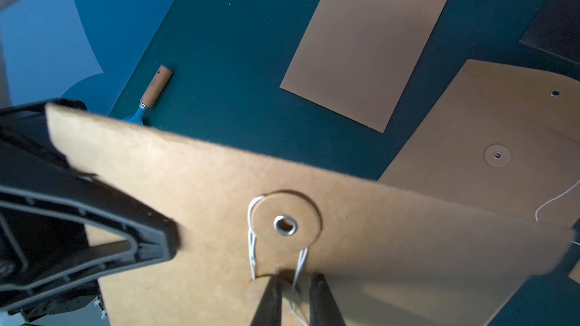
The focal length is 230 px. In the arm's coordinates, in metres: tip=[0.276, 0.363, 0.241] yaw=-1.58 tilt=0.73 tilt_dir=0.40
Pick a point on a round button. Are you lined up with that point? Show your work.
Round button: pixel (286, 224)
Where the gripper would land if lowered straight down: (293, 290)
Error right in the picture ~ 0.004 m
Error up in the picture ~ 0.025 m
Picture right, in the arm's axes = (cos(yaw), sin(yaw)) = (cos(-1.58), sin(-1.58)) = (-0.009, -1.000)
Picture up, in the arm's axes = (-sin(yaw), cos(yaw)) = (1.000, -0.009)
Move = error right * picture right + error up * picture up = 0.004 * (-0.009, -1.000) + 0.025 * (1.000, -0.009) = (0.025, -0.004) m
Goal = tip + move = (0.276, 0.363) + (0.025, -0.004) = (0.301, 0.359) m
Distance to move = sqrt(0.025**2 + (-0.004)**2) = 0.025 m
Lined up (within 0.02 m)? 0.025 >= 0.02, so no
